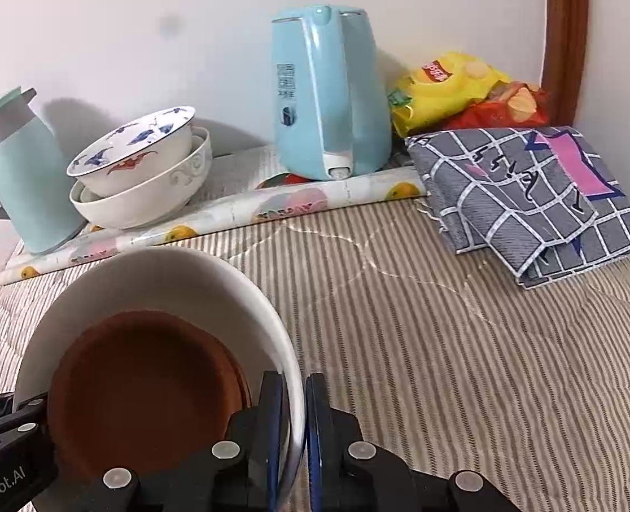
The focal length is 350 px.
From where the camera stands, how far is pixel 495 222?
0.268 meters

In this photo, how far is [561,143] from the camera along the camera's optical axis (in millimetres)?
332

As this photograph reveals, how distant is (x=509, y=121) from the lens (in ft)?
1.171

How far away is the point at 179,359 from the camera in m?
0.114

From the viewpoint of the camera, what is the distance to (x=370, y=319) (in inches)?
10.99

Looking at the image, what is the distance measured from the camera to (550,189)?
1.042ft

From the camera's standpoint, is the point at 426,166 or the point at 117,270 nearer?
the point at 117,270

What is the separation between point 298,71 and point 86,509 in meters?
0.374

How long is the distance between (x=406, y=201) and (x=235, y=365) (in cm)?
31.0

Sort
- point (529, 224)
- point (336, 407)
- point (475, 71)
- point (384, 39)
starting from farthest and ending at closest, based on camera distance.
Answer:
point (384, 39) → point (475, 71) → point (529, 224) → point (336, 407)

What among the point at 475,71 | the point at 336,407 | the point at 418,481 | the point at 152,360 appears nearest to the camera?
the point at 418,481

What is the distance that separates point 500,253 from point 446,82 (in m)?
0.262

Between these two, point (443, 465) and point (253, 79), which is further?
point (253, 79)

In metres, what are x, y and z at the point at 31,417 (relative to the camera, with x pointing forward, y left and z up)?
(0.084, 0.102, -0.055)

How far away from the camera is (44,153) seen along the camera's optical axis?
13.77 inches

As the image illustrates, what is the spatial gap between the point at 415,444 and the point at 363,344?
8.8 centimetres

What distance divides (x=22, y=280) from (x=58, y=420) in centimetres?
43.3

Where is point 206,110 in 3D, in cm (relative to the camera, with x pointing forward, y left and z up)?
(46.7, 15.5, 21.9)

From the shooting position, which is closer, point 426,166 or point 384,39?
point 426,166

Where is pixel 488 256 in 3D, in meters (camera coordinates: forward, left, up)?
(0.317, -0.172, 0.003)

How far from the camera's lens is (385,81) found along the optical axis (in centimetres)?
47.3

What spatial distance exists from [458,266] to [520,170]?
0.453 ft

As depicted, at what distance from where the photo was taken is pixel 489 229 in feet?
0.889
